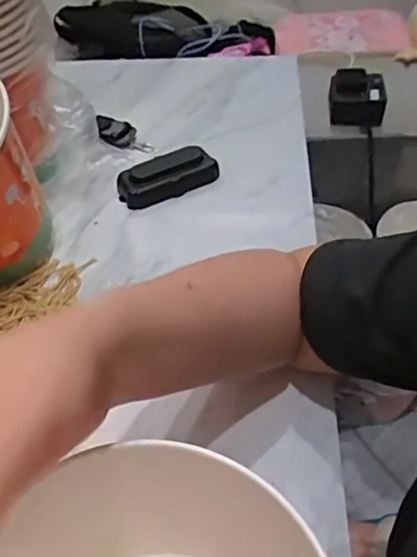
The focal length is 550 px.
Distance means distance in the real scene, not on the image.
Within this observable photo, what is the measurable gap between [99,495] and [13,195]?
255mm

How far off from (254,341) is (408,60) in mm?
702

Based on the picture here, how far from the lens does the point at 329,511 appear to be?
367 millimetres

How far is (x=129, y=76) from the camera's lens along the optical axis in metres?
0.778

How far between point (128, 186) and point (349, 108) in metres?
0.375

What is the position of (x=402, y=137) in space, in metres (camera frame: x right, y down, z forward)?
(0.261, -0.187, 0.794)

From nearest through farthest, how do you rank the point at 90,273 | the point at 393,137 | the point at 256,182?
1. the point at 90,273
2. the point at 256,182
3. the point at 393,137

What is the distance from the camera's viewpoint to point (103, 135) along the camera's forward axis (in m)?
0.657

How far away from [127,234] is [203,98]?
265mm

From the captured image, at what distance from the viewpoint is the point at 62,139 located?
1.885 feet

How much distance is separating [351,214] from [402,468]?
469 mm

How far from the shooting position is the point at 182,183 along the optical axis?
23.53 inches

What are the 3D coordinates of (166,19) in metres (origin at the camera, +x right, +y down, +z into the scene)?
(-0.077, -0.443, 1.013)

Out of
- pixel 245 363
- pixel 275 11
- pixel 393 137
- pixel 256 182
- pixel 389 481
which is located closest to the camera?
pixel 245 363

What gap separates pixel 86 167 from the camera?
1.949 ft

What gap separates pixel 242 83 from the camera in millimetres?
737

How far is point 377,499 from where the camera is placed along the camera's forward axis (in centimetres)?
94.9

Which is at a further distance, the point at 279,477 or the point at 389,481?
the point at 389,481

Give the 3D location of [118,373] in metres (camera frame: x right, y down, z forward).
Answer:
(-0.041, 0.043, 0.243)

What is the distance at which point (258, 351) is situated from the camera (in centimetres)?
37.0

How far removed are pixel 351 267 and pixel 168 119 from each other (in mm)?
426

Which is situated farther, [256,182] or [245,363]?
[256,182]

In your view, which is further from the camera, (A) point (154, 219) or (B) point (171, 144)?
(B) point (171, 144)
